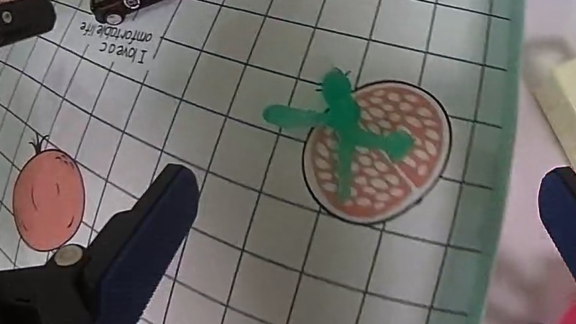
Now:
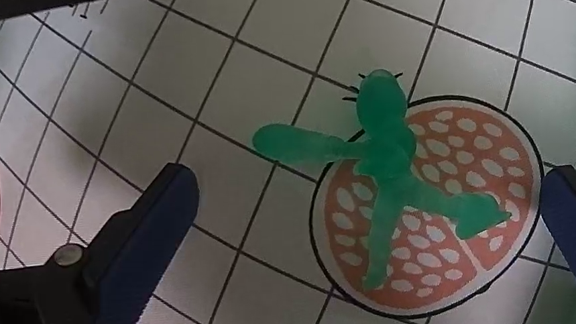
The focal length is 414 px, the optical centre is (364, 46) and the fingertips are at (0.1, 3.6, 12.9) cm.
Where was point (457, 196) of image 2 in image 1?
[391, 141]
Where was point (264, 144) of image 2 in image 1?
[271, 123]
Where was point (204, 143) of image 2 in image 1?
[233, 129]
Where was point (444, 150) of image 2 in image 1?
[380, 114]
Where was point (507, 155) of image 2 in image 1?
[423, 113]
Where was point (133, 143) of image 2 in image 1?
[187, 136]
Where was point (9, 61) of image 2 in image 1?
[84, 99]
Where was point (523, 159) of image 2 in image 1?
[433, 114]
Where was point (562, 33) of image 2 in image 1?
[457, 32]
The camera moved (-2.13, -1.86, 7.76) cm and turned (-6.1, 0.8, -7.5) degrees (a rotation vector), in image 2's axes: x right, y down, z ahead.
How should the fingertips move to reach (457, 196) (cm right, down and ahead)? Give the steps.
In image 1: (391, 141)
Lens distortion: significant, but it mostly cancels in the depth
Without the rotation = (391, 141) rotated by (6.1, -0.8, 7.5) degrees = (375, 98)
Disparity in y = 98 - 196 = -98 px
Pixels from centre = 98 - 46 = 52 px
Depth = (focal length * move down - pixels from centre * move ahead) / disparity = (414 * (-1.86) - 52 * 7.76) / (-98) = (-770.04 - 403.52) / (-98) = -1173.56 / (-98) = 12.0 cm
Right of the camera ~ 2.9 cm
Down from the camera ~ 4.6 cm
Offset = (right, down, depth) - fingertips = (2.9, 4.6, 12.0) - (0.1, 3.6, 12.9) = (2.8, 1.0, -0.9) cm
Would closing now pinch that exact spot? maybe
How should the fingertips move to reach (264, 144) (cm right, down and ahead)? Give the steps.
In image 1: (271, 123)
Lens distortion: small
Without the rotation = (271, 123) rotated by (6.1, -0.8, 7.5) degrees = (260, 65)
Disparity in y = 65 - 144 = -79 px
Pixels from centre = 65 - 46 = 19 px
Depth = (focal length * move down - pixels from centre * move ahead) / disparity = (414 * (-1.86) - 19 * 7.76) / (-79) = (-770.04 - 147.44) / (-79) = -917.48 / (-79) = 11.6 cm
Right of the camera ~ -2.9 cm
Down from the camera ~ 2.9 cm
Offset = (right, down, depth) - fingertips = (-2.9, 2.9, 11.6) - (0.1, 3.6, 12.9) = (-3.0, -0.7, -1.3) cm
Would closing now pinch that exact spot? maybe
